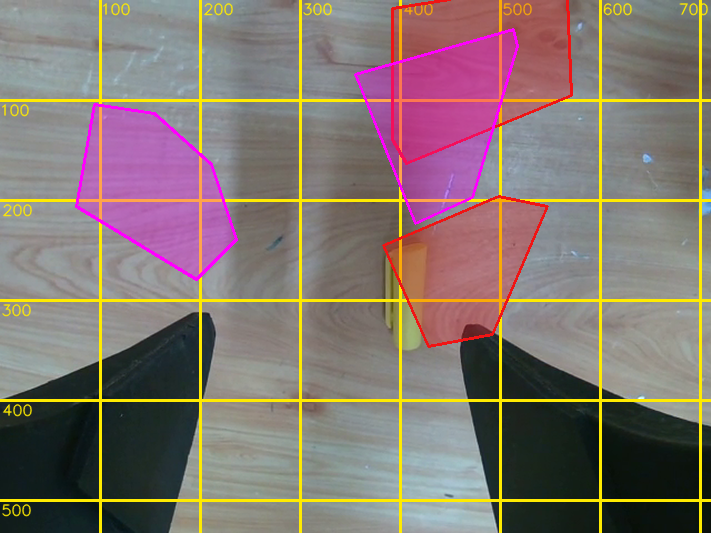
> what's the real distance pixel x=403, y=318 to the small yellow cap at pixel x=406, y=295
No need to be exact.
1 cm
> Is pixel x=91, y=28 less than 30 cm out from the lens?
Yes
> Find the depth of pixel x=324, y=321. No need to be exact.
19 cm
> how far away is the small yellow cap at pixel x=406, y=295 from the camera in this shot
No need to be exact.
18 cm
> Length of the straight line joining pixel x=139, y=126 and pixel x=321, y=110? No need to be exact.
6 cm
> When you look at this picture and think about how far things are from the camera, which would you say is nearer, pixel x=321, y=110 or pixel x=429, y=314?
Pixel x=321, y=110
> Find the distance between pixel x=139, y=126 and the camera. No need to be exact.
17 cm
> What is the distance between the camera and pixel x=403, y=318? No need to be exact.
18 cm
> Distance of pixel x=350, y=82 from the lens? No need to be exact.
16 cm
